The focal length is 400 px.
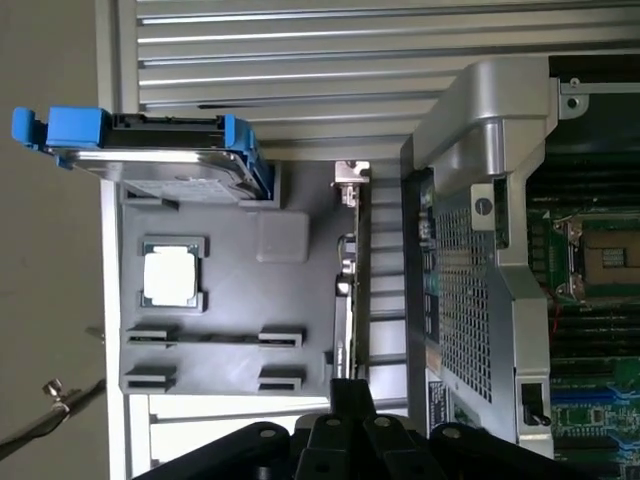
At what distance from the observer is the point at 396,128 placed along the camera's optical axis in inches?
14.13

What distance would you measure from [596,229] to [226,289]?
12.78 inches

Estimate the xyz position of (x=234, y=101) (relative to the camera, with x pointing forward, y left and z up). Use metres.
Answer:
(0.358, 0.077, 0.131)

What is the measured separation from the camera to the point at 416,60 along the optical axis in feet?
1.186

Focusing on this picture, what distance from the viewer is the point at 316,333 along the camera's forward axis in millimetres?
343

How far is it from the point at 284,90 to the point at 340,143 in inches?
2.79

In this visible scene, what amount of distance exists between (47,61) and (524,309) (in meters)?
1.491

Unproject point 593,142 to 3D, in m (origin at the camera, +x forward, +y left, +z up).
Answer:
(0.319, -0.225, 0.084)

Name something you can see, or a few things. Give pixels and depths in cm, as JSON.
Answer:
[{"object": "gpu", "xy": [347, 269], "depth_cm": 27.4}]

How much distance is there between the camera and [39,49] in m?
1.192

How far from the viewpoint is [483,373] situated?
0.219 metres

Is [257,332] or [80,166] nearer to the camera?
[80,166]

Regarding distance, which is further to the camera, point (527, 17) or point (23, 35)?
point (23, 35)

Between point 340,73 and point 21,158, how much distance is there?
4.105 ft

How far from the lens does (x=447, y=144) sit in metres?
0.239

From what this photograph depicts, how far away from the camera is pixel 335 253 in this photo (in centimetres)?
34.6

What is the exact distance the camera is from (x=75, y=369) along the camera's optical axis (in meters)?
1.171

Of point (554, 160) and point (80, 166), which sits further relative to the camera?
point (554, 160)
